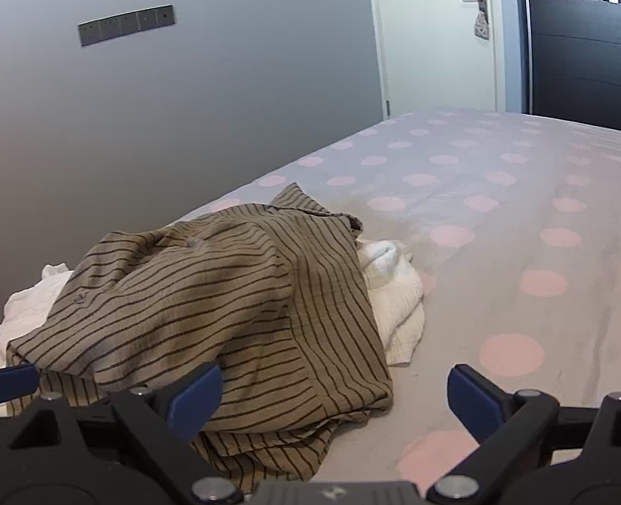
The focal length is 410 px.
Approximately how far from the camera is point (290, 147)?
213.9 cm

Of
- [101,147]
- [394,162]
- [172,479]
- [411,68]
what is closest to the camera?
[172,479]

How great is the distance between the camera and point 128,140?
58.30 inches

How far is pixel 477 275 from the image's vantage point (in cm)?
54.1

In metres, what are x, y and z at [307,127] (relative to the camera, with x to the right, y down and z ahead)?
(-0.022, -0.691, 2.195)

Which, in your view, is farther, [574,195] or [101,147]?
[101,147]

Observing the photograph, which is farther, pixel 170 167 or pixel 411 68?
pixel 411 68

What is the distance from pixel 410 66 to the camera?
2426mm

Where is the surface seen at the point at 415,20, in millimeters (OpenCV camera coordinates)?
(637, -1478, 2236)

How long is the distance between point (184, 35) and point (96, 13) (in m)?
0.412

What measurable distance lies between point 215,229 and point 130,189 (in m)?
1.317

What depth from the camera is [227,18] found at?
163.0cm

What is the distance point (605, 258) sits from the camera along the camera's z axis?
0.519m

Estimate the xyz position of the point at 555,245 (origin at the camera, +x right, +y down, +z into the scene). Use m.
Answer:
(0.391, -0.015, 0.573)

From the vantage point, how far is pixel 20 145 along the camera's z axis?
1.152 m

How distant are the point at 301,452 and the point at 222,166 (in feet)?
5.520

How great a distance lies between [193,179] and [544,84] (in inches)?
78.52

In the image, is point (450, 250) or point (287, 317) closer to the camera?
point (287, 317)

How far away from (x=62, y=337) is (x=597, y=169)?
108.9 cm

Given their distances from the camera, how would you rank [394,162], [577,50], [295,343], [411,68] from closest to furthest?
[295,343] → [394,162] → [577,50] → [411,68]

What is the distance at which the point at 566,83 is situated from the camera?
1864 millimetres

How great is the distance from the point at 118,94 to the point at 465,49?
1934mm

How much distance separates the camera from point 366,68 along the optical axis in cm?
243.9
